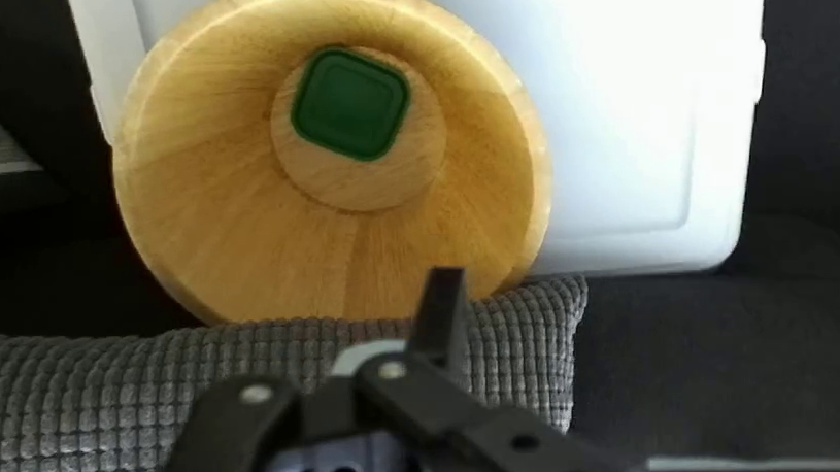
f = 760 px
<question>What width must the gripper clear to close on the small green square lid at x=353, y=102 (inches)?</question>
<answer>3.6</answer>
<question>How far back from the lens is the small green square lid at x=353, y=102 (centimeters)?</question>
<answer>66.0</answer>
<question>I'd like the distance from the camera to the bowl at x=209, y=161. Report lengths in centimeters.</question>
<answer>60.8</answer>
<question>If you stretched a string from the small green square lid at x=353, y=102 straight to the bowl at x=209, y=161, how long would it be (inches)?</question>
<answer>5.0</answer>
